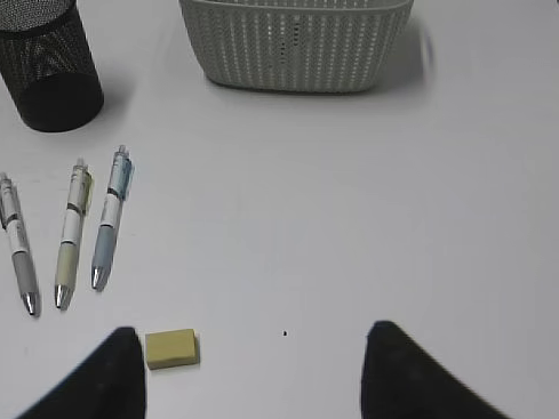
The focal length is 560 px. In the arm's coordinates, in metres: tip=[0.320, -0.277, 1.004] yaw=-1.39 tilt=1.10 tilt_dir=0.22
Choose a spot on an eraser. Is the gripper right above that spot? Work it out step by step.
Eraser: pixel (170, 348)
Spot straight below the gripper: below the picture
Error right in the picture ≈ -0.067 m
Error up in the picture ≈ 0.121 m
Picture right, in the arm's axes = (cos(yaw), sin(yaw)) = (cos(-1.39), sin(-1.39)) = (0.180, -0.984)
Picture up, in the arm's axes = (-sin(yaw), cos(yaw)) = (0.984, 0.180)
Move = error right * picture right + error up * picture up = -0.067 * (0.180, -0.984) + 0.121 * (0.984, 0.180) = (0.107, 0.088) m
New position = tip + move = (0.320, -0.277) + (0.107, 0.088) = (0.427, -0.189) m
Length of the move = sqrt(0.107^2 + 0.088^2) = 0.139 m
Lined up (within 0.02 m)? 0.139 >= 0.02, so no
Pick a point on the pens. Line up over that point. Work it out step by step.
Pens: pixel (69, 234)
Spot straight below the gripper: below the picture
Error right in the picture ≈ -0.153 m
Error up in the picture ≈ 0.222 m
Picture right, in the arm's axes = (cos(yaw), sin(yaw)) = (cos(-1.39), sin(-1.39)) = (0.180, -0.984)
Picture up, in the arm's axes = (-sin(yaw), cos(yaw)) = (0.984, 0.180)
Move = error right * picture right + error up * picture up = -0.153 * (0.180, -0.984) + 0.222 * (0.984, 0.180) = (0.191, 0.191) m
New position = tip + move = (0.320, -0.277) + (0.191, 0.191) = (0.511, -0.086) m
Length of the move = sqrt(0.191^2 + 0.191^2) = 0.270 m
Lined up before the move (within 0.02 m)? 0.270 >= 0.02, so no
